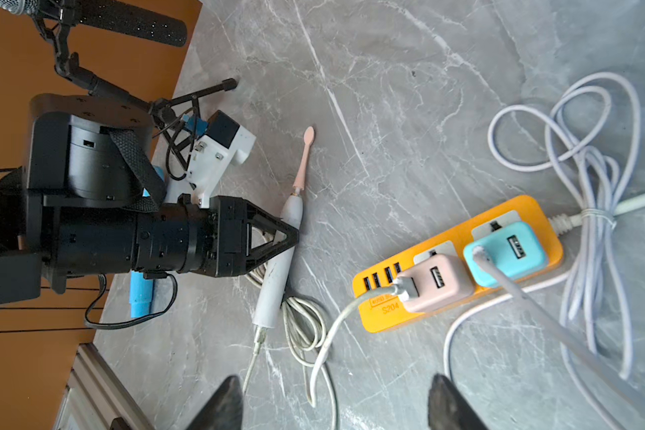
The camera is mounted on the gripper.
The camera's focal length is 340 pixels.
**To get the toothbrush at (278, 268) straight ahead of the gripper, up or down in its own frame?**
down

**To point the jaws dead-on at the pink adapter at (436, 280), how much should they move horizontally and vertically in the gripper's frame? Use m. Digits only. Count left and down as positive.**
[-0.064, 0.052]

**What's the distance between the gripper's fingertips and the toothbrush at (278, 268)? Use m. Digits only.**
0.286

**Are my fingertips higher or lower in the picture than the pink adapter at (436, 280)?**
lower

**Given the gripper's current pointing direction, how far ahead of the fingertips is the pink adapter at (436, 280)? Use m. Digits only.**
0.113

